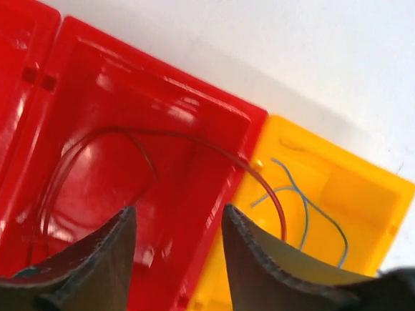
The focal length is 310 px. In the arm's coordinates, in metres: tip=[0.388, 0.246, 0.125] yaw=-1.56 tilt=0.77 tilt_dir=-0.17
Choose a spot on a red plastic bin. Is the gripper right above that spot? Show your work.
Red plastic bin: at (164, 82)
Where the gripper would land: (158, 180)
Error right in the picture ≈ -0.003 m
Error up in the picture ≈ 0.065 m
Picture right, in the arm's axes = (cos(yaw), sin(yaw)) = (cos(-1.56), sin(-1.56)) = (0.011, -1.000)
Picture up, in the arm's axes = (-sin(yaw), cos(yaw)) = (1.000, 0.011)
Move = error right × picture right + error up × picture up = -0.003 × (0.011, -1.000) + 0.065 × (1.000, 0.011) = (0.065, 0.004) m
Target = tip + move = (0.388, 0.246) + (0.065, 0.004) = (0.453, 0.250) m
Distance to move = √(0.065² + 0.004²) = 0.065 m
Lined up (within 0.02 m)? 0.065 ≥ 0.02, so no
